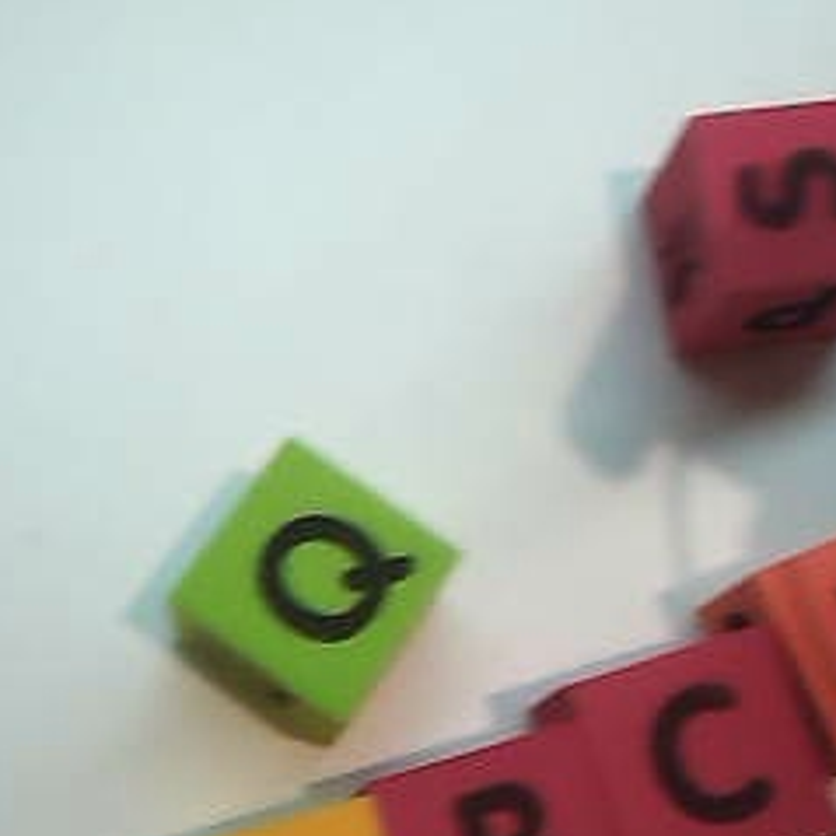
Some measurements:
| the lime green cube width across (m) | 0.053 |
